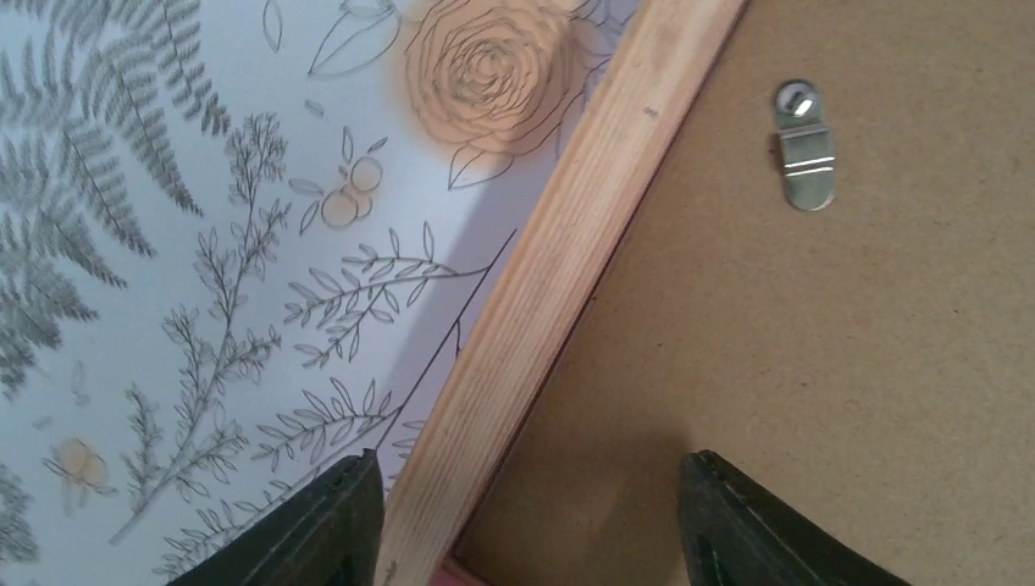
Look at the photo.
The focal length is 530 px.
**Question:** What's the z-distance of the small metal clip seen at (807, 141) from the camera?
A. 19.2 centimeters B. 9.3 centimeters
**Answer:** B

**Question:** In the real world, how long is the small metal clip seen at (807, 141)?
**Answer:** 2.3 centimeters

